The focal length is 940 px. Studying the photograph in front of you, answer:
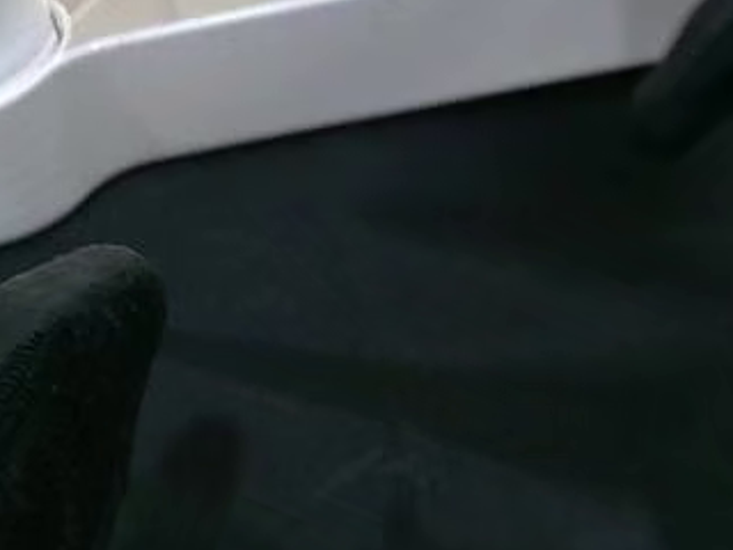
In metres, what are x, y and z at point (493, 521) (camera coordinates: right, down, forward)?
(0.022, 0.042, 0.167)

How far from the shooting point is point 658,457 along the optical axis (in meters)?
0.170

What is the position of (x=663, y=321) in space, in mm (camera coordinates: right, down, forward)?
(59, 9, 188)

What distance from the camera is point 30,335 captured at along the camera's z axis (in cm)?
7.8

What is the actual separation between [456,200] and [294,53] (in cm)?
5.0

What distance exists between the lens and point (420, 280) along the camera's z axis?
20.3cm

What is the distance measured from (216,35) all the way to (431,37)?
50mm

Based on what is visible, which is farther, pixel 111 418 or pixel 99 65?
pixel 99 65

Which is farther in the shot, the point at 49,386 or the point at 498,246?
the point at 498,246

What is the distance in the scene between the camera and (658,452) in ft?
0.561

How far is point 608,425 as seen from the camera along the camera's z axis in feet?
0.576

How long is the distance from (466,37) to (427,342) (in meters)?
0.075

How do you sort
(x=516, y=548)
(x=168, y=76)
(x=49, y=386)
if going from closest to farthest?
(x=49, y=386) → (x=516, y=548) → (x=168, y=76)

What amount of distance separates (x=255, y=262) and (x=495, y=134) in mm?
67

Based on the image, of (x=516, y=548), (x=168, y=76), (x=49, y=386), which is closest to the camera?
(x=49, y=386)

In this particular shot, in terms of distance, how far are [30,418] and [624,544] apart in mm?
117

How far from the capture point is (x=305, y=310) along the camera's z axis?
7.91 inches

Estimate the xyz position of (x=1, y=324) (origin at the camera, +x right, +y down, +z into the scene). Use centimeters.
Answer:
(-3.0, 0.4, 7.9)

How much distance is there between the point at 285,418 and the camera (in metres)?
0.185

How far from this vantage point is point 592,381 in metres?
0.182

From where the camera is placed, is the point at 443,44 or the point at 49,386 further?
the point at 443,44

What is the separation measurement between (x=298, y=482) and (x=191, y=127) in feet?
0.299

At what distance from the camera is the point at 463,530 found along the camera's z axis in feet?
0.545
